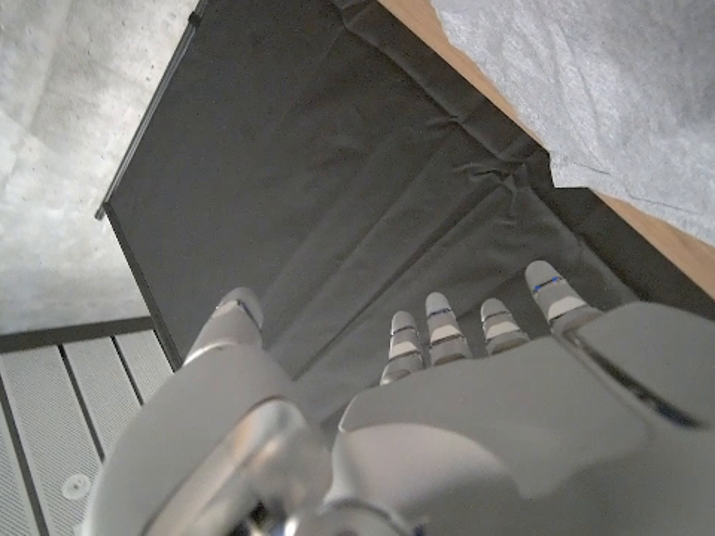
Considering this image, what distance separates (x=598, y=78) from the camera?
0.230m

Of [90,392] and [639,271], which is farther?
[90,392]

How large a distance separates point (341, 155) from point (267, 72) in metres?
0.258

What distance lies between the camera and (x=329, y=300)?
61.4cm

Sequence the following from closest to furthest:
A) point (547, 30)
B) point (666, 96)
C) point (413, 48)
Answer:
point (666, 96), point (547, 30), point (413, 48)

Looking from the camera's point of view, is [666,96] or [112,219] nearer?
[666,96]

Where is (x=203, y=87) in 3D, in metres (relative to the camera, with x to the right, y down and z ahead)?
(-0.363, -0.390, 0.793)

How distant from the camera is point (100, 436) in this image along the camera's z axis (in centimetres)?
121.3

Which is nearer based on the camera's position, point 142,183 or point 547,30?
point 547,30

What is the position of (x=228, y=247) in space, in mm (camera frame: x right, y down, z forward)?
(-288, -40, 737)

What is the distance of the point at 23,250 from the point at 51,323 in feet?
1.394

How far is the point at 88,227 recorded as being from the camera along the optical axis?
1.113m

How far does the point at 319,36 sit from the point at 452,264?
0.477 m

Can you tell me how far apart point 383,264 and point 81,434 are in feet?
4.401

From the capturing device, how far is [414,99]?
0.574 m

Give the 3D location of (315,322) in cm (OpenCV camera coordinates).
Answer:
(-8.1, 9.6, 62.5)

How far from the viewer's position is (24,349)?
122.1 cm

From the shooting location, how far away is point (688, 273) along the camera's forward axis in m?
0.391

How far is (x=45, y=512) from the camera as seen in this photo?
993 mm

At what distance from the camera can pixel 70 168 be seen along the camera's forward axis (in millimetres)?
950

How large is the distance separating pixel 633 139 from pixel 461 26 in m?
0.198

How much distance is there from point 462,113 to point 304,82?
31.7cm

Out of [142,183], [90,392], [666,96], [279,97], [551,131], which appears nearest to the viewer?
[666,96]
